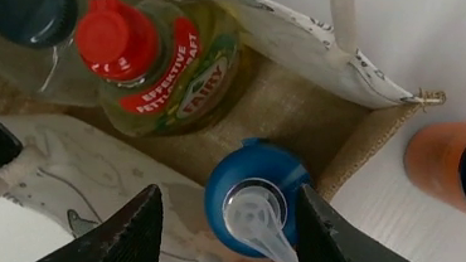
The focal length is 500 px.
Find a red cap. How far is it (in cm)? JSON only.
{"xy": [117, 39], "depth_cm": 17.9}
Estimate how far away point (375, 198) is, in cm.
36.7
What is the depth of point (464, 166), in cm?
24.1
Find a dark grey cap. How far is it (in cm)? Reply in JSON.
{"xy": [33, 3], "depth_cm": 20.6}
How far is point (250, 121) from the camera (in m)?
0.38
